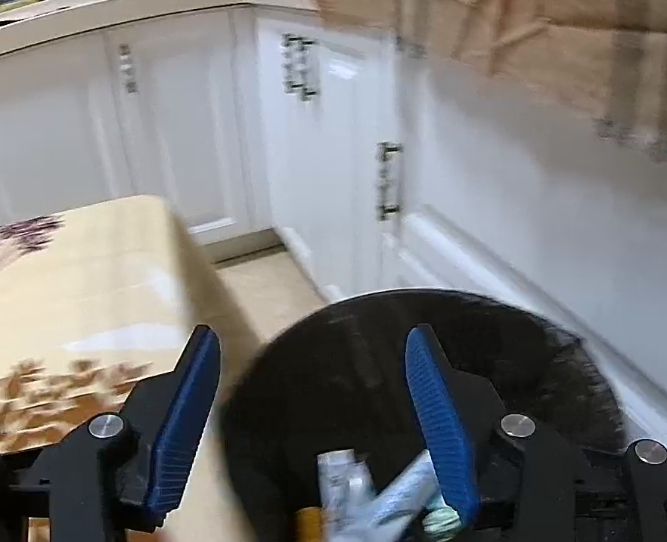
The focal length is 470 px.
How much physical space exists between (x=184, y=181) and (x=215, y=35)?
392 mm

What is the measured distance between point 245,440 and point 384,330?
5.88 inches

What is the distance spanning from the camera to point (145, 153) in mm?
1079

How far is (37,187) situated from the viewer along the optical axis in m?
0.99

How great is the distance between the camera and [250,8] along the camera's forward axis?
3.225 ft

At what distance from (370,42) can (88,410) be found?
581 millimetres

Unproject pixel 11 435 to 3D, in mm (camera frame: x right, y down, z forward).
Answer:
(-166, 92, 192)

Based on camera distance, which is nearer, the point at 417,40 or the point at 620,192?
the point at 620,192

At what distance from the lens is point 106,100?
95.7 centimetres

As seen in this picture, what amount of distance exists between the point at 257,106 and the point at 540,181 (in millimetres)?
896

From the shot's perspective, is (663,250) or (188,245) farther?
(188,245)

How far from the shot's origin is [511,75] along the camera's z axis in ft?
1.04

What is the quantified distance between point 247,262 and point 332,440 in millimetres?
1036

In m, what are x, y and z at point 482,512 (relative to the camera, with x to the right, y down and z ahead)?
(0.025, 0.041, 0.068)

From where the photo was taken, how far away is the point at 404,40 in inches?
17.15

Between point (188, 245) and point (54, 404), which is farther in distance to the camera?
point (188, 245)

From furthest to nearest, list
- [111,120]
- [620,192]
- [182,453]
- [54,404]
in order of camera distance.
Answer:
[111,120] > [620,192] > [54,404] > [182,453]

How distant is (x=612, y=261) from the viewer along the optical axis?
35.8 centimetres

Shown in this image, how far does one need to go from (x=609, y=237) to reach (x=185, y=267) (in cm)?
34.9

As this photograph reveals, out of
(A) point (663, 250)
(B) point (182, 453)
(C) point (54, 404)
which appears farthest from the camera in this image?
(A) point (663, 250)

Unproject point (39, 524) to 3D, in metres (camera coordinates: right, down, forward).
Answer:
(-0.128, 0.118, 0.155)

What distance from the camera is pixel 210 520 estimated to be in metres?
0.17

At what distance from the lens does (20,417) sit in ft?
0.66
